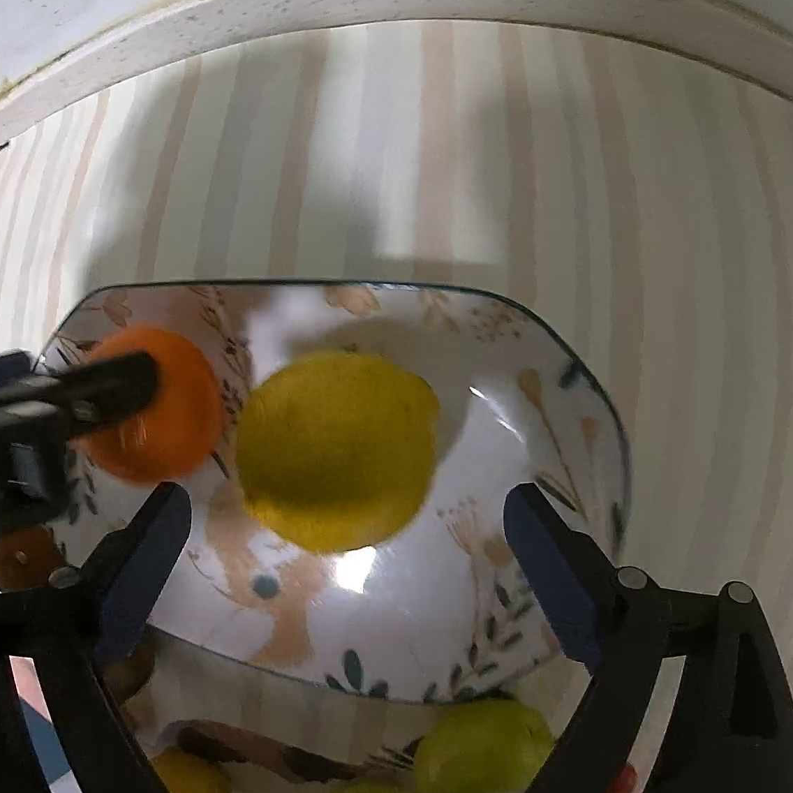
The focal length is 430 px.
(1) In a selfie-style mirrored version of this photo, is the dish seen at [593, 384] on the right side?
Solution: no
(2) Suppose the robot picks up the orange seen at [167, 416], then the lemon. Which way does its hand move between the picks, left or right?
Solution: right
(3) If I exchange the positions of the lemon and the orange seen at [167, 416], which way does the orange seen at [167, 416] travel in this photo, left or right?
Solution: right
